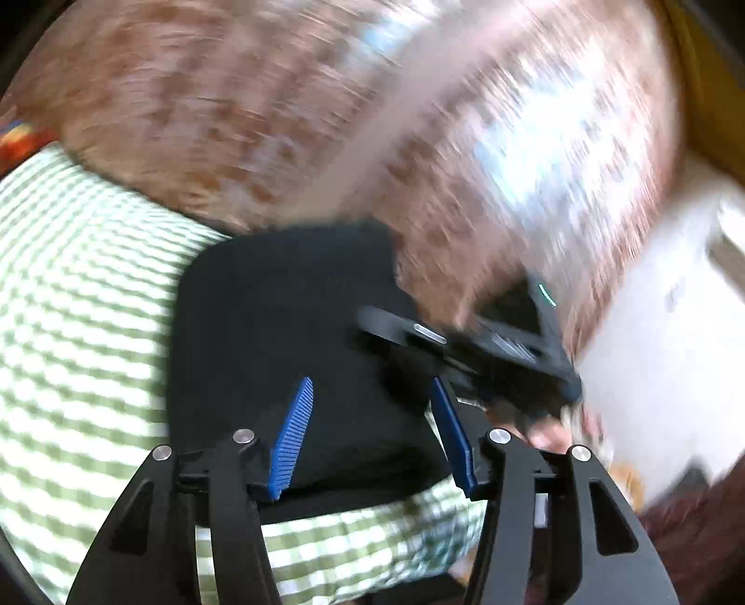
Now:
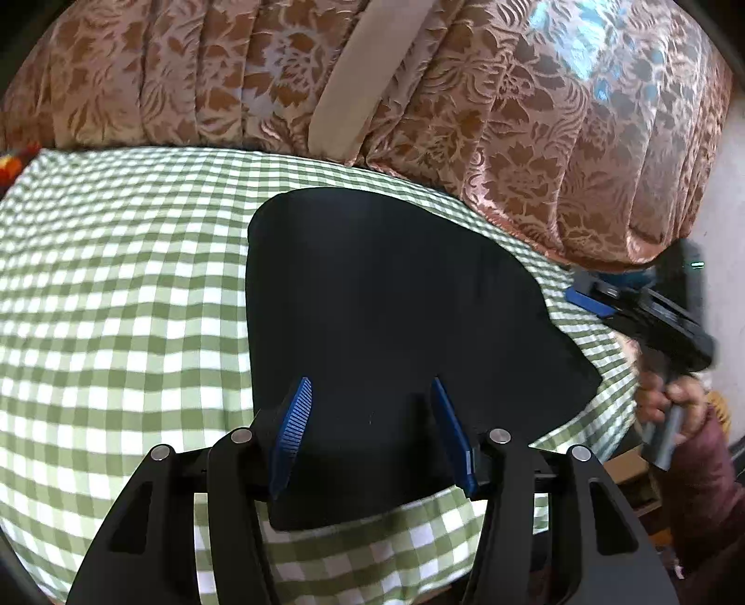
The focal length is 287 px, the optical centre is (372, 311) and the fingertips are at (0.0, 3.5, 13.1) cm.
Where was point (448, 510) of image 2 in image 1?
[354, 531]
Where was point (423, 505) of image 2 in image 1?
[336, 525]
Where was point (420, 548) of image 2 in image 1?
[335, 555]
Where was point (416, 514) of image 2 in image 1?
[330, 530]
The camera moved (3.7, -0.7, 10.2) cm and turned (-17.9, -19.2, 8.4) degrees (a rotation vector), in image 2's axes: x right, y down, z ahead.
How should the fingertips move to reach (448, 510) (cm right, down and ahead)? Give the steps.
In image 1: (354, 531)
Lens distortion: too large to triangulate
Estimated depth ≈ 16.3 cm
Right of the camera ≈ 5.4 cm
Down from the camera ≈ 14.2 cm
Offset = (right, down, depth) - fingertips = (5.4, 14.2, 16.3) - (0.0, 3.5, 13.1) = (5.4, 10.7, 3.2) cm
Would closing now pinch that exact spot? no
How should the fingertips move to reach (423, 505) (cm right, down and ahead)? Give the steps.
In image 1: (336, 525)
Lens distortion: too large to triangulate
Estimated depth ≈ 16.1 cm
Right of the camera ≈ 3.4 cm
Down from the camera ≈ 13.3 cm
Offset = (right, down, depth) - fingertips = (3.4, 13.3, 16.1) - (0.0, 3.5, 13.1) = (3.4, 9.8, 3.0) cm
Would closing now pinch that exact spot? no
